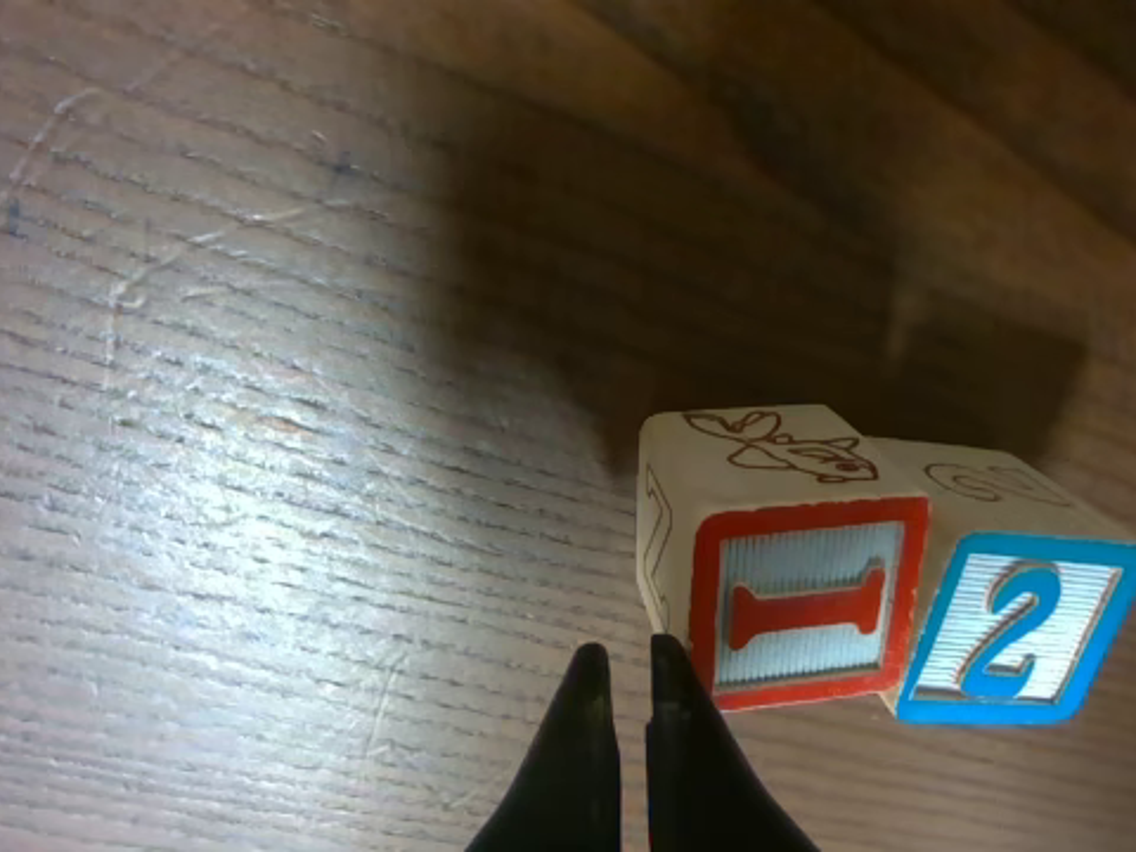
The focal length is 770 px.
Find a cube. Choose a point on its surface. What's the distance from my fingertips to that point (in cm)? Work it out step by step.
Where the fingertips would meet: at (606, 704), depth ~ 9.5 cm
Cube: at (782, 519), depth ~ 9.1 cm
Forward = object depth - fingertip depth = 9.1 - 9.5 = -0.4 cm
Right of the fingertips ~ 2.1 cm
Down from the fingertips ~ -2.3 cm
Distance = sqrt(forward**2 + right**2 + down**2) = sqrt((-0.4)**2 + 2.1**2 + (-2.3)**2) = 3.1 cm
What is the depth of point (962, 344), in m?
0.118
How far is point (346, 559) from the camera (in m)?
0.115
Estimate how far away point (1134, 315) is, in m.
0.121
